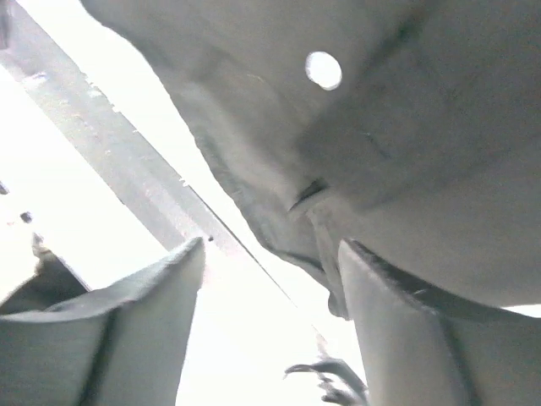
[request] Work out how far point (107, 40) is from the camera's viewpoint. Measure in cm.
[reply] About 25 cm
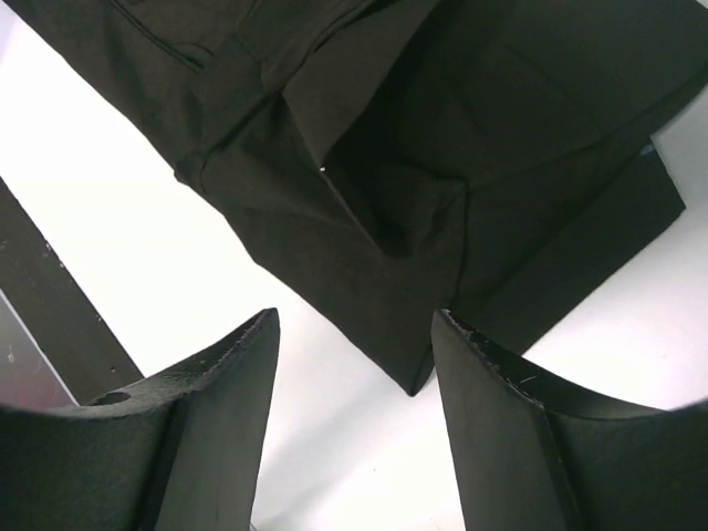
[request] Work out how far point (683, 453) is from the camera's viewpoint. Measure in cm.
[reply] About 4 cm
